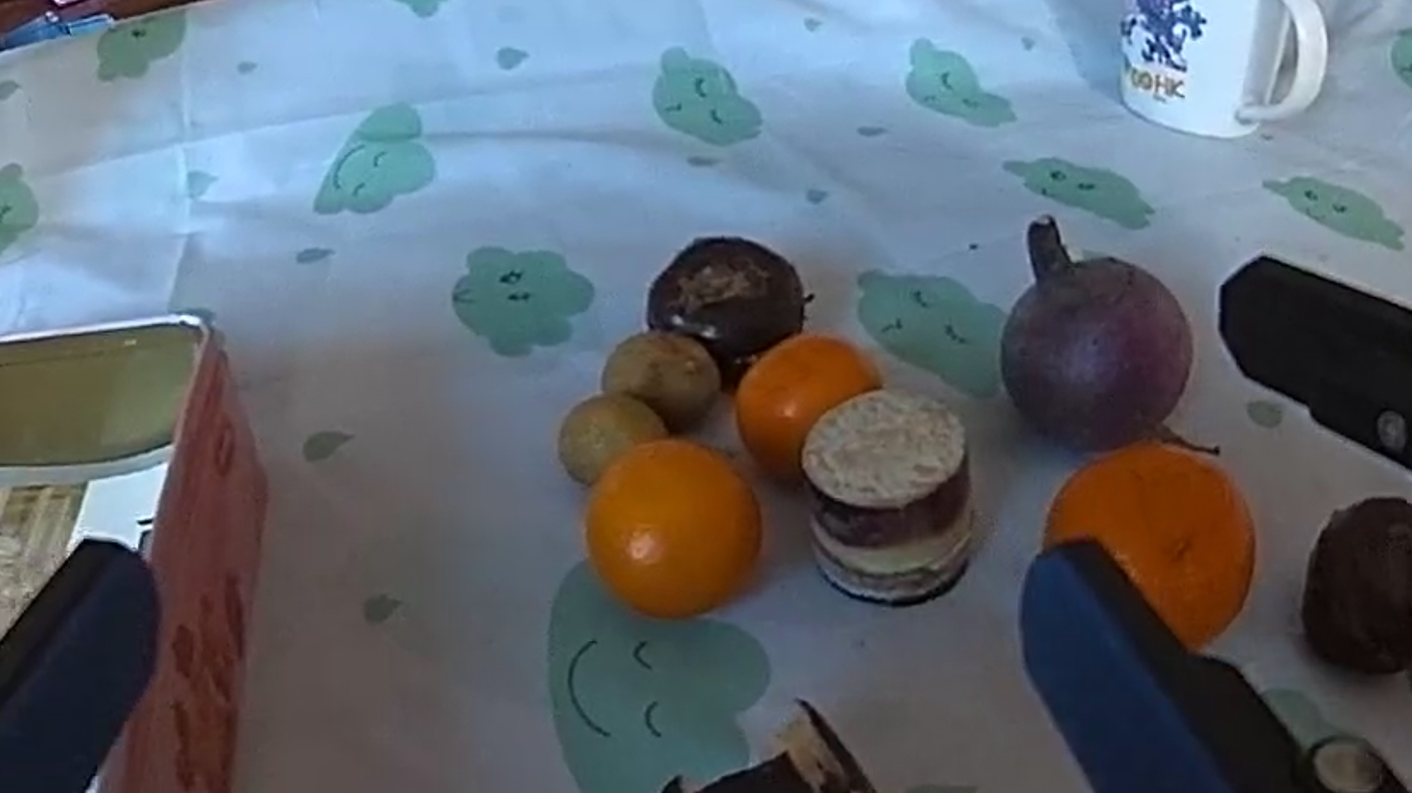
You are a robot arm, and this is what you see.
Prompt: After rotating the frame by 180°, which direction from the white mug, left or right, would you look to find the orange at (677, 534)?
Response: Right.

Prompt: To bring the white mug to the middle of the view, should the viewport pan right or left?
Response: Right.

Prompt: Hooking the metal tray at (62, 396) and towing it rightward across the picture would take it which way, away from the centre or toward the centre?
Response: Toward the centre.

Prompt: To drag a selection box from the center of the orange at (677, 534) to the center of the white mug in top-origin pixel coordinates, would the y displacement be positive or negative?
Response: Negative.

